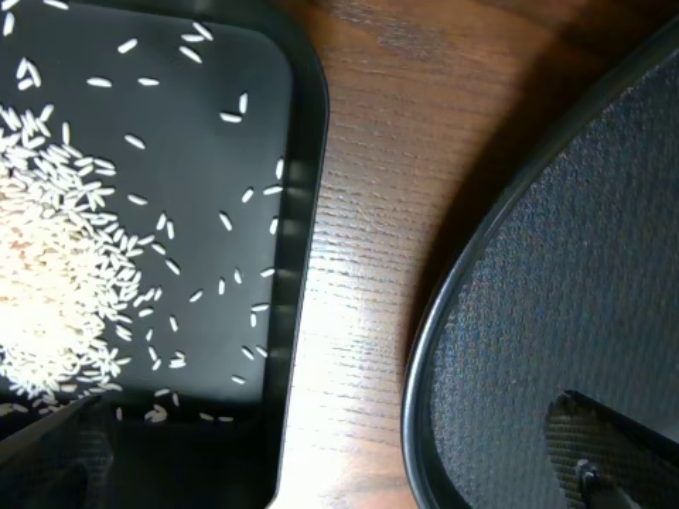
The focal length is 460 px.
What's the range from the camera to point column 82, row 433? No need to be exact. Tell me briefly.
It's 8 cm away.
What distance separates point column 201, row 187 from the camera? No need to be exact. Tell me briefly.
Its depth is about 15 cm.
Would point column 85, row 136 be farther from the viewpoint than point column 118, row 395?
No
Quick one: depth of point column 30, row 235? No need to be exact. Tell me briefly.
Maybe 15 cm.
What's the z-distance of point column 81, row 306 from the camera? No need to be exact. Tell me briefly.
Around 17 cm.
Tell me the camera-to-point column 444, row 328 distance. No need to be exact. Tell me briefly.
Point column 444, row 328 sits about 18 cm away.
